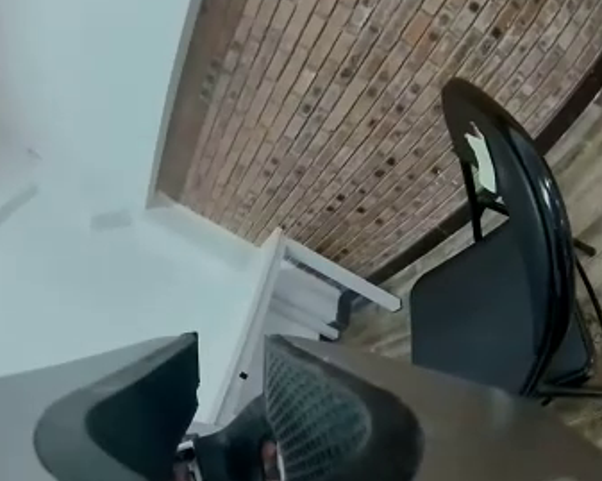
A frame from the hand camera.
Estimate depth: the surface at <170, 174>. I need it in inches. Tell me briefly.
Somewhere near 52.1 inches.
Estimate the camera's range to the surface at <302, 115>. I need it in inches. Answer in a sentence.
That's 39.5 inches.
Report the depth value at the surface at <63, 154>. I need it in inches. Tell me briefly.
About 44.7 inches from the camera.
How far do you reckon the surface at <395, 299> is from the surface at <317, 174> in inches? Tell me briefly.
roughly 28.9 inches
Distance from the surface at <24, 86> to the surface at <302, 115> in inches? Tell me briefly.
60.9 inches
How much distance separates the camera from the surface at <395, 299> in inches? Answer in a sentence.
It's 54.2 inches away.
Nearer to camera: the surface at <317, 174>, or the surface at <292, 101>? Tell me briefly.
Going with the surface at <292, 101>.
